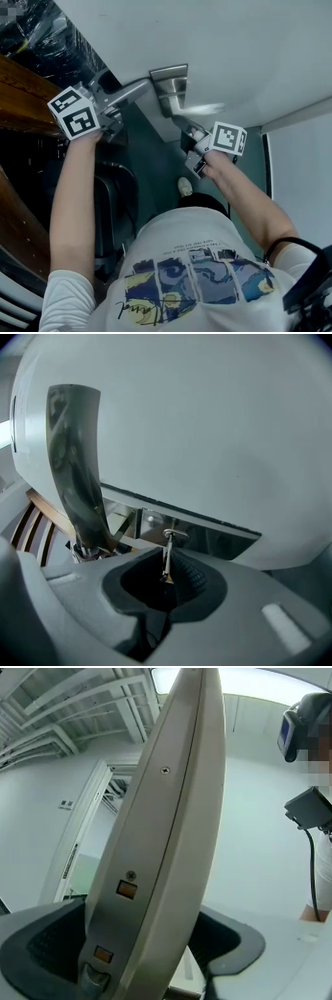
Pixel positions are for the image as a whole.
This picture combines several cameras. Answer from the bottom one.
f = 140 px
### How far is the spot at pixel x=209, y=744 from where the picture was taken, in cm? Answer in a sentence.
The spot at pixel x=209, y=744 is at a depth of 10.5 centimetres.

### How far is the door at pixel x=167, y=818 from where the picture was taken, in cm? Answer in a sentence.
The door at pixel x=167, y=818 is at a depth of 9.4 centimetres.

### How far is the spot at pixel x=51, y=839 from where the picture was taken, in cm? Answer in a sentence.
The spot at pixel x=51, y=839 is at a depth of 128.5 centimetres.

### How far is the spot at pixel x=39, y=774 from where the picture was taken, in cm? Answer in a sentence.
The spot at pixel x=39, y=774 is at a depth of 162.7 centimetres.

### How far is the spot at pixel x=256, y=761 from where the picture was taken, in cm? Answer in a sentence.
The spot at pixel x=256, y=761 is at a depth of 110.8 centimetres.

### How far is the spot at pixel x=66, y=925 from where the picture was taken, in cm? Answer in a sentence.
The spot at pixel x=66, y=925 is at a depth of 6.2 centimetres.

